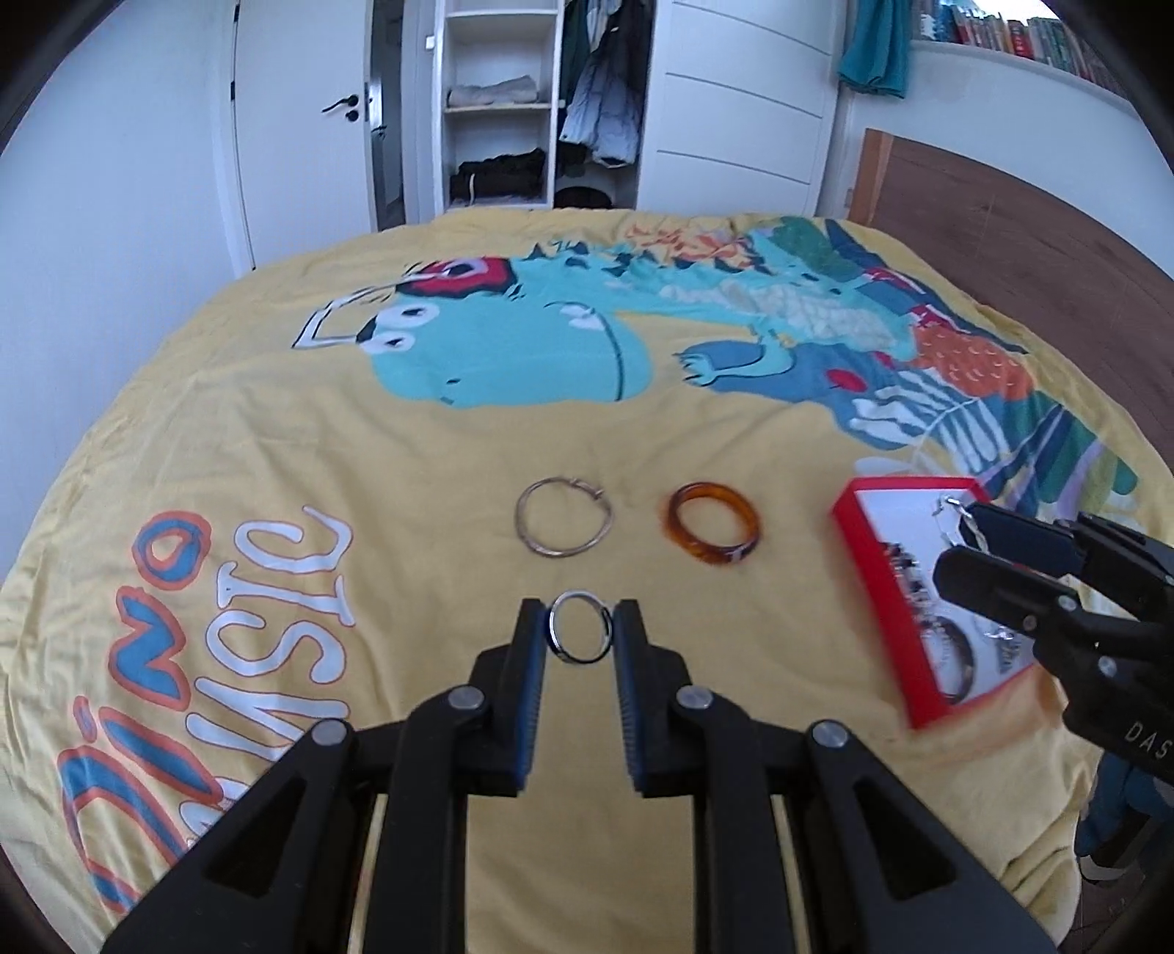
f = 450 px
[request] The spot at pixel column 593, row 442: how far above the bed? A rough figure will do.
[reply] 0 mm
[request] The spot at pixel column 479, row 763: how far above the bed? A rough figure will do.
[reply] 175 mm
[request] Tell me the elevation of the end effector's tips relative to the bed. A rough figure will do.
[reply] 137 mm
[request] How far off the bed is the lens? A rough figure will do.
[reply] 257 mm
